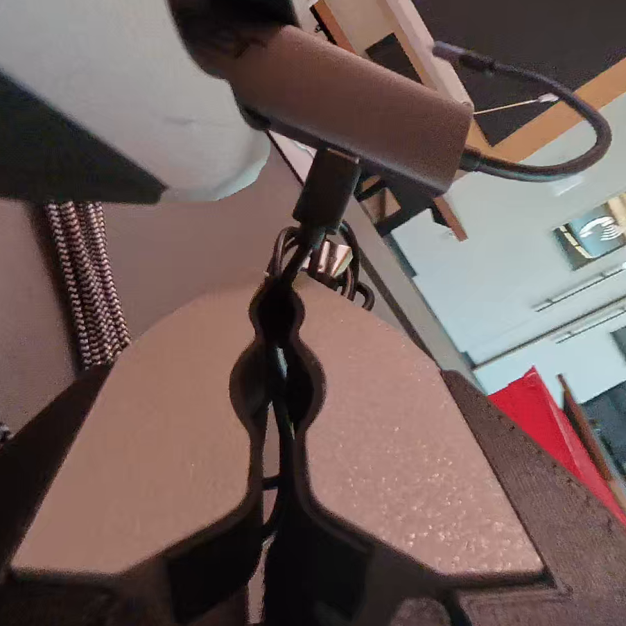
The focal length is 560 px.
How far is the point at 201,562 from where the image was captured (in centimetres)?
6.7

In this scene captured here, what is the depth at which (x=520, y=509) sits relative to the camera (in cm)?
7.4

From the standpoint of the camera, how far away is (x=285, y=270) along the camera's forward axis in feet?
0.401

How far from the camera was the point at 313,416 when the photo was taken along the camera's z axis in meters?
0.086

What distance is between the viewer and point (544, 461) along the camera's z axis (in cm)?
8.1

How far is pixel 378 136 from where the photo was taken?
11.8 cm

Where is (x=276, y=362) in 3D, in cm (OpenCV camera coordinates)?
(-0.9, 1.1, 12.5)

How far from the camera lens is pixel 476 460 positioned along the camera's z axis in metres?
0.081

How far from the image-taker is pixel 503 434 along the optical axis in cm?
8.6

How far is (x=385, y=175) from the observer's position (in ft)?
0.409
